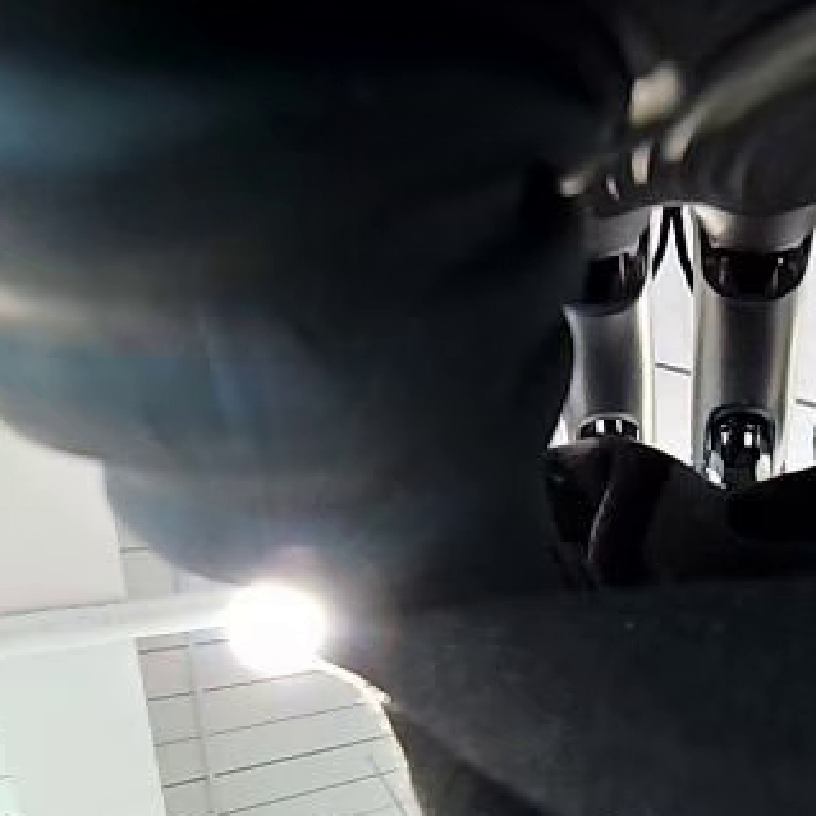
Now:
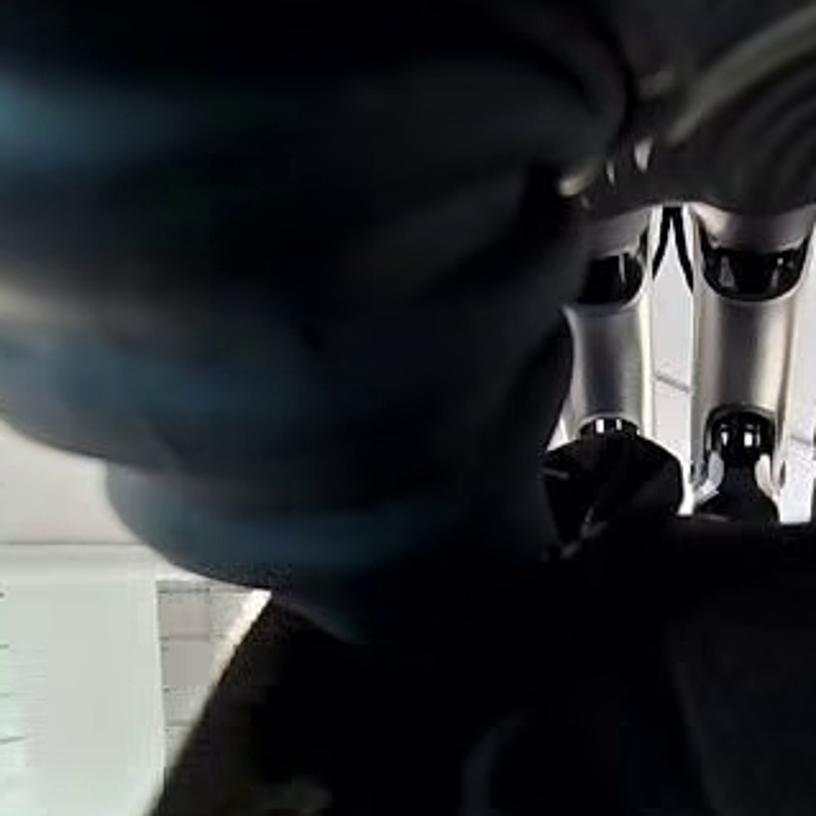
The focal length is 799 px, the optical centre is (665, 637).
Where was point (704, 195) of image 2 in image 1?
on the gripper
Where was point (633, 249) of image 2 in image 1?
on the gripper
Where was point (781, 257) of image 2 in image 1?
on the gripper
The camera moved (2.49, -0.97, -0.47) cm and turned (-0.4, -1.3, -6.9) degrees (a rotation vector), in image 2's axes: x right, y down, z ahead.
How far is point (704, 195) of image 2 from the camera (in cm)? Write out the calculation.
Same point in image 1: it moves with the camera, so can't triangulate
Depth by eye ≈ 8.6 cm
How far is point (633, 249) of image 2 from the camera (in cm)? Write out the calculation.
Same point in image 1: it moves with the camera, so can't triangulate
Depth by eye ≈ 13.0 cm
